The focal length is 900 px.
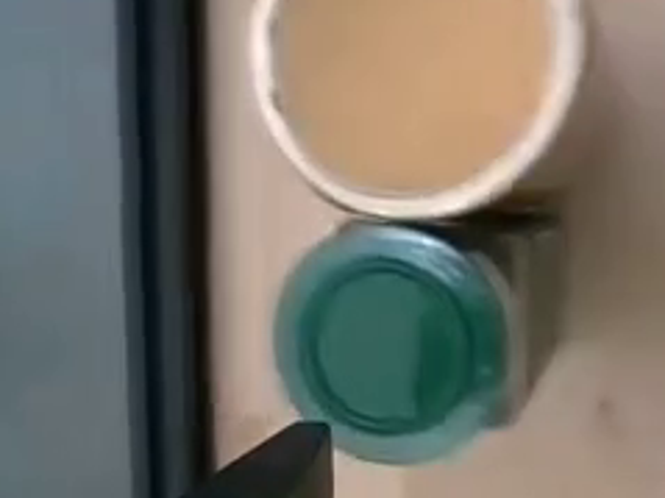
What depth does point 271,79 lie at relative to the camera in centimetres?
15.9

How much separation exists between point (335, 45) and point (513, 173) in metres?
0.038

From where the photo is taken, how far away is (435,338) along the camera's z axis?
15.7 cm

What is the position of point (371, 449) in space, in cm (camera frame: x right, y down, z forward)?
(0.7, 3.6, 16.1)

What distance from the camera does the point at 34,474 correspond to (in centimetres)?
31.7

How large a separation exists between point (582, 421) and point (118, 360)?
0.150m

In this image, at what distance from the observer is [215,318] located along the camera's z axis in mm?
290

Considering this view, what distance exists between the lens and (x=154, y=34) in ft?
0.888

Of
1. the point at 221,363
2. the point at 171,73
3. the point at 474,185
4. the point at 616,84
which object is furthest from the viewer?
the point at 221,363

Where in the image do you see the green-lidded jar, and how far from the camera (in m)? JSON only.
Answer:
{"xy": [393, 346], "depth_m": 0.159}

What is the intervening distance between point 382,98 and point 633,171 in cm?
11.6

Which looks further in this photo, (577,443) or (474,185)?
(577,443)

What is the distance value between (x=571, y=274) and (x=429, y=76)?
11.8cm

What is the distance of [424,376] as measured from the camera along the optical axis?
15.8 cm

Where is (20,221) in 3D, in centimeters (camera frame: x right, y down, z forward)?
(-10.2, -0.9, 31.1)

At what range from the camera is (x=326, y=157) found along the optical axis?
0.157 metres

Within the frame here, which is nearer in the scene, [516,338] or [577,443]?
[516,338]

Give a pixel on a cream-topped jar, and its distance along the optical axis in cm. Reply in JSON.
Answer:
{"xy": [421, 37], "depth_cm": 15.1}

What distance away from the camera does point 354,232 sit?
15.9 cm
